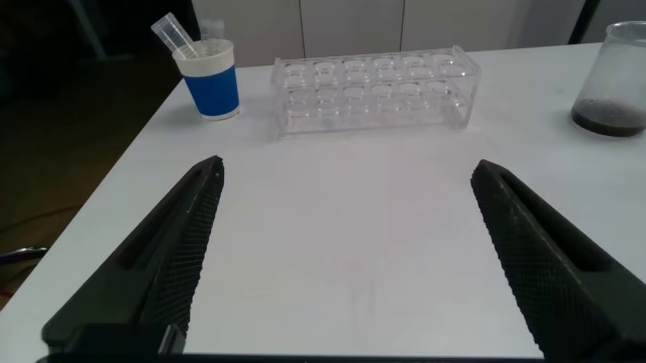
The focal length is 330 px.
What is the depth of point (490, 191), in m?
0.10
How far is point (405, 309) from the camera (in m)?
0.23
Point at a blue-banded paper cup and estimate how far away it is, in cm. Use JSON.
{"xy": [207, 72], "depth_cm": 40.8}
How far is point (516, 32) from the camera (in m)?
1.04
